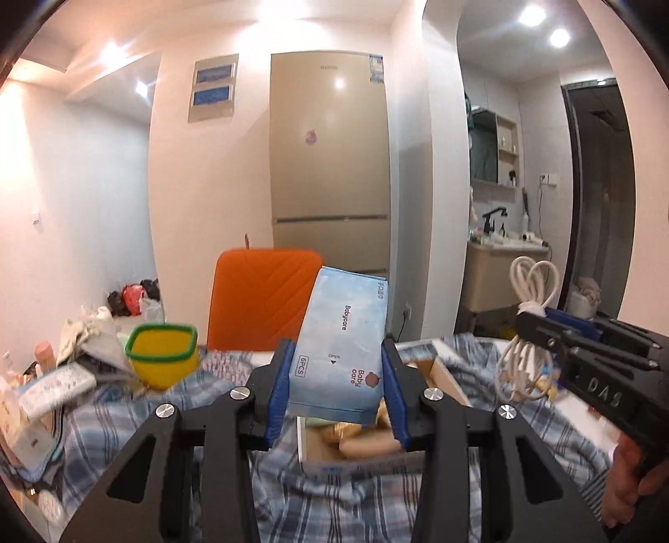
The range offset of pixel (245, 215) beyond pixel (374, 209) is 1.3 ft.
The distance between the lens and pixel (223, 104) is 4.0 ft.
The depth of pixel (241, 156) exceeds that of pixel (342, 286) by 4.0 ft.
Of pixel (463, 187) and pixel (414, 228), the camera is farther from pixel (414, 228).
